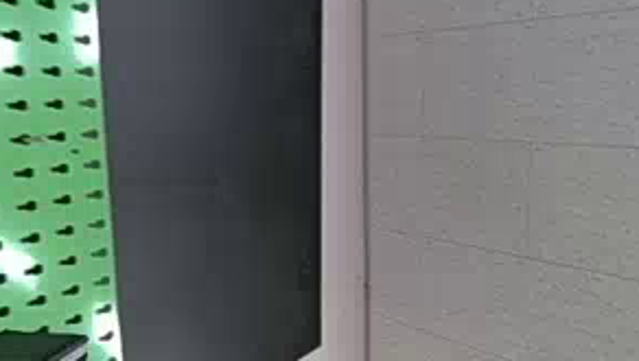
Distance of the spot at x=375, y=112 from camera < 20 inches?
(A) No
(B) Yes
A
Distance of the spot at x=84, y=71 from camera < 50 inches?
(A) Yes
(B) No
A
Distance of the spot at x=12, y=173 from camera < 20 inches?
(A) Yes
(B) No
B
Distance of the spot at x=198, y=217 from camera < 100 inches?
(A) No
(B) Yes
B
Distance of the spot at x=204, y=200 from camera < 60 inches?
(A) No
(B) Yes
B
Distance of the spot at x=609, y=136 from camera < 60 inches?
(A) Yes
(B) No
A
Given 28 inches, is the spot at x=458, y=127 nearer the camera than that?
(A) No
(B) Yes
A
